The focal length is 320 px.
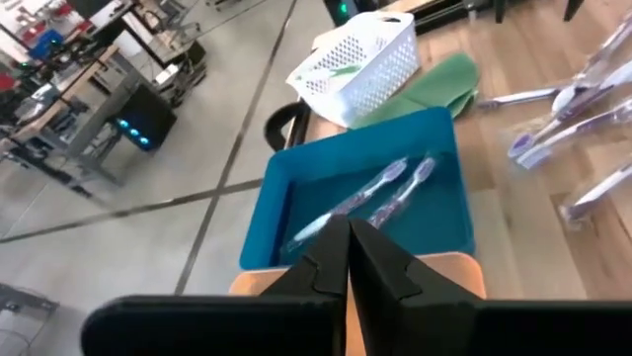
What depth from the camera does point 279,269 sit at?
1.120 ft

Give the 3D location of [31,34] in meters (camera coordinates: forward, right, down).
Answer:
(3.614, -3.272, -1.670)

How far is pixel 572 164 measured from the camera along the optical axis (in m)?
0.323

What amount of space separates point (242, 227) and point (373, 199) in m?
1.655

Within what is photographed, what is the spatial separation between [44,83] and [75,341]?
8.289 ft

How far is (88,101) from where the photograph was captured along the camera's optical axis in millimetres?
3503

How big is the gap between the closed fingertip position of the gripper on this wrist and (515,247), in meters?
0.266

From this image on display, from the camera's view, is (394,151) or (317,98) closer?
(394,151)

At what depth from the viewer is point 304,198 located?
1.570ft

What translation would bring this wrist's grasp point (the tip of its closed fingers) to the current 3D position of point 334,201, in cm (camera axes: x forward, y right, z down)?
(33.8, 1.2, 0.9)

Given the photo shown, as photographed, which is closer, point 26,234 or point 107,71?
point 107,71

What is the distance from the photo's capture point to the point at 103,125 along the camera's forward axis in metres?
3.304

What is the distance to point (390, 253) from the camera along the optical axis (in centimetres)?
7.7

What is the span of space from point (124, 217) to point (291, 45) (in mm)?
2362

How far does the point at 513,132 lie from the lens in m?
0.378

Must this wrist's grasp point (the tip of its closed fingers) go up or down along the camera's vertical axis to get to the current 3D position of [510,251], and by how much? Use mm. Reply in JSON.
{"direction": "down", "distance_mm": 48}

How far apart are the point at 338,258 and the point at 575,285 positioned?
28.9 centimetres

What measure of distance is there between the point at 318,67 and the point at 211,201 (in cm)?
194.3

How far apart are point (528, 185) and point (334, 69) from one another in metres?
0.368

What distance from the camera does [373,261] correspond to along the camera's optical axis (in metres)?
0.073

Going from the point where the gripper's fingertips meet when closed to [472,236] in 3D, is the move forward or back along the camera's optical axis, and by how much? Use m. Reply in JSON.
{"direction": "forward", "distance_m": 0.157}

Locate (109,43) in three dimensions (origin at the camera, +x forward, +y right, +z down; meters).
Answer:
(3.489, -2.305, -1.517)

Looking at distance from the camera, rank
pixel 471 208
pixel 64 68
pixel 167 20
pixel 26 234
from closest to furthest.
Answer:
pixel 471 208
pixel 64 68
pixel 26 234
pixel 167 20

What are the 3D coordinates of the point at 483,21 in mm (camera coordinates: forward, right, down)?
(537, 280, -270)

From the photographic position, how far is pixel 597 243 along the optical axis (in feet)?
0.892

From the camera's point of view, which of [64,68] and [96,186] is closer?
[64,68]

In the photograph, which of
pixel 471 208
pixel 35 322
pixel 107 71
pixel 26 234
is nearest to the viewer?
pixel 471 208
